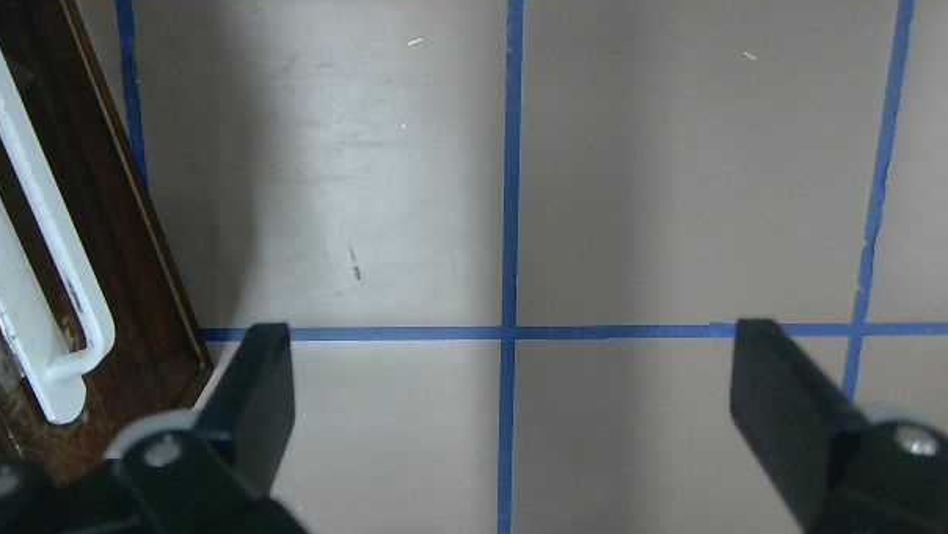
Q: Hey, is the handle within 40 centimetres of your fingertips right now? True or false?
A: True.
